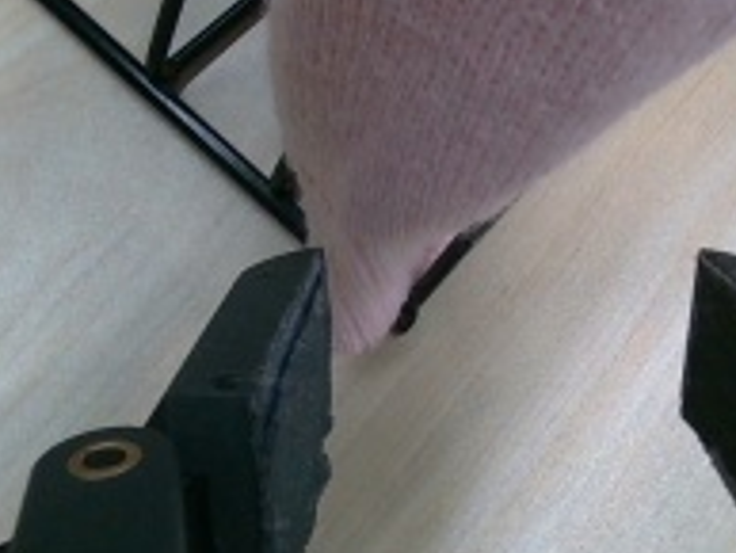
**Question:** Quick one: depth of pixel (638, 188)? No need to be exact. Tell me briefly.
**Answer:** Roughly 7 in from the viewpoint.

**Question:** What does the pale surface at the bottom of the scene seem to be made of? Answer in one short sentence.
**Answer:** It seems to be made of light wood or a wood-look material.

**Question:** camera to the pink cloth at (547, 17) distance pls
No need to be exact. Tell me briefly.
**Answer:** Roughly 3 in from the viewpoint.

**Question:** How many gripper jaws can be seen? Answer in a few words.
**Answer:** Two gripper jaws.

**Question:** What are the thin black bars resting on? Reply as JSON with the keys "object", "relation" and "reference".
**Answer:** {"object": "thin black bars", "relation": "on", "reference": "pale wood-look surface"}

